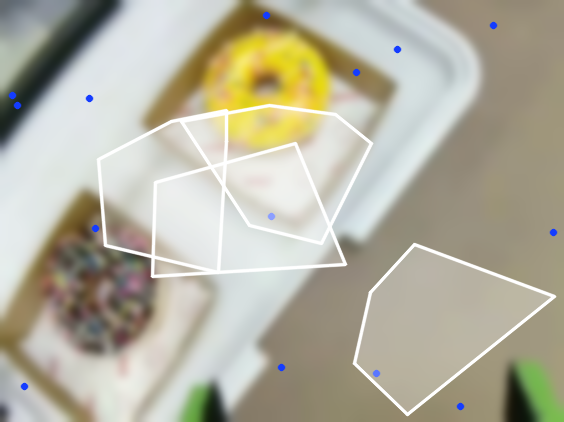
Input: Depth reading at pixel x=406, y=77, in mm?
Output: Roughly 379 mm.
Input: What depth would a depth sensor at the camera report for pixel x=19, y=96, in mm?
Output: Maybe 202 mm.
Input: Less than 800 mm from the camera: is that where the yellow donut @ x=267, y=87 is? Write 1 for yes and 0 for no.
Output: 1
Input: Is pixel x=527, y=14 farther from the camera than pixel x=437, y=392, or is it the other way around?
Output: Pixel x=527, y=14 is deeper.
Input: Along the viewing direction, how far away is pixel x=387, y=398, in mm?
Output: I'd say 344 mm.
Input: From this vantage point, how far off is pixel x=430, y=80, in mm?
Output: 374 mm or so.
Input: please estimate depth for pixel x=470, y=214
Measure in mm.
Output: It's about 365 mm away.
